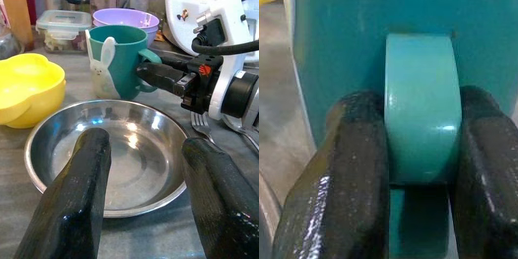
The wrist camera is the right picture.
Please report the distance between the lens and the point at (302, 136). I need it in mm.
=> 193 mm
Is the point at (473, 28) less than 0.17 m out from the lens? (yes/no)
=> yes
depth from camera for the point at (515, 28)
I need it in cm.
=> 11 cm
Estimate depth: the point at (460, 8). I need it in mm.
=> 93 mm
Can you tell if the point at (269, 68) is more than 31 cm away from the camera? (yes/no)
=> no
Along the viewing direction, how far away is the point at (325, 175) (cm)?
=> 6 cm
